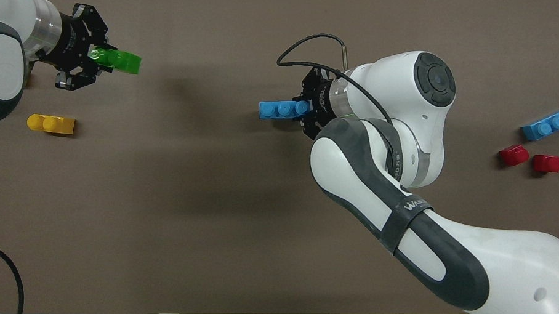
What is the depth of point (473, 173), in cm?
84.2
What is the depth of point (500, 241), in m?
0.393
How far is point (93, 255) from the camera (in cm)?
81.5
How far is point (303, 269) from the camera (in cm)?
81.8
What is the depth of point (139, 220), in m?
0.823
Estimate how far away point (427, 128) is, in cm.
51.8
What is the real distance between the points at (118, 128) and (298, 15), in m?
0.431
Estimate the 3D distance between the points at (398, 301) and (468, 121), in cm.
37.9
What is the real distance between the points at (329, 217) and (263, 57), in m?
0.350
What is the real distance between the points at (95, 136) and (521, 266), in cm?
79.2
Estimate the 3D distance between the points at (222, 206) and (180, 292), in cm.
17.9
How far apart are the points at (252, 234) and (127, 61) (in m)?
0.400
